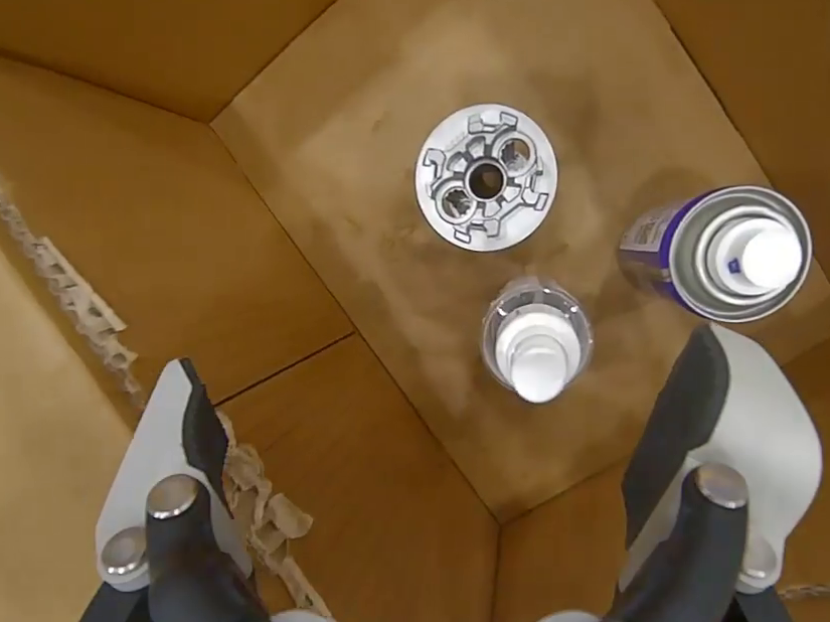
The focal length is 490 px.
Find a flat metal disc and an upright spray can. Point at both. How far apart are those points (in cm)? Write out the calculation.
Flat metal disc: pixel (485, 190), depth: about 20.8 cm
Upright spray can: pixel (740, 254), depth: about 14.1 cm
Difference in the image plane: about 7.9 cm
Depth difference = 20.8 - 14.1 = 6.7 cm
Total distance = sqrt(difference in the image plane^2 + depth difference^2) = sqrt(7.9^2 + 6.7^2) = 10.4 cm
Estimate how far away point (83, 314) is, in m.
0.135
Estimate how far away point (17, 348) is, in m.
0.130
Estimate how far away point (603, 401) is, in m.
0.265
